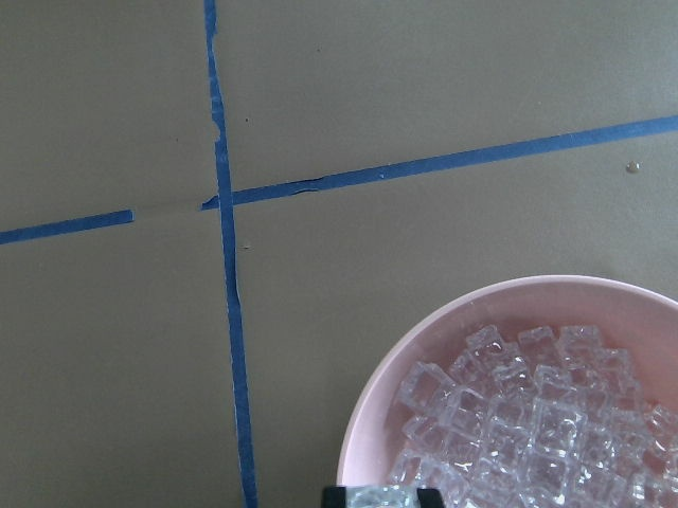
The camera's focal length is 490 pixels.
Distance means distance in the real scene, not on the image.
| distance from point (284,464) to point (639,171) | 30.2 centimetres |
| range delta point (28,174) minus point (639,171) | 6.4 centimetres |
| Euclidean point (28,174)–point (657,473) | 46.6 centimetres |
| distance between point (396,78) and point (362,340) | 18.8 centimetres |
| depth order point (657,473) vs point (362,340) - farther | Point (362,340) |
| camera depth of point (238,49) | 37.4 centimetres |
